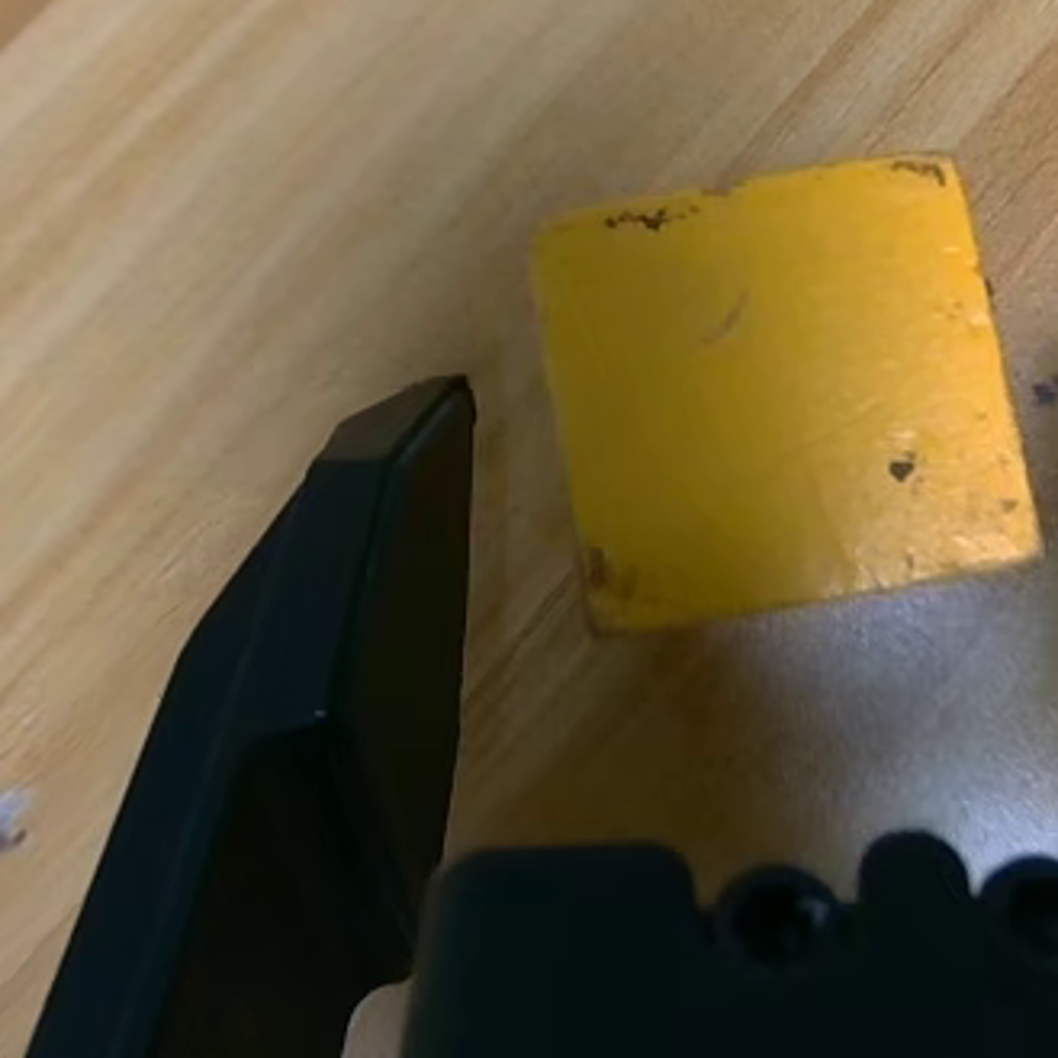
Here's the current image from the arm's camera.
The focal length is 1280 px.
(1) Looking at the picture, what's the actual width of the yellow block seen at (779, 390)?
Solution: A gripper closing on the yellow block seen at (779, 390) needs an opening of about 3.8 centimetres.
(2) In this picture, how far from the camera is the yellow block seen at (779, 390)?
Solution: The yellow block seen at (779, 390) lies at roughly 10.9 centimetres from the camera.
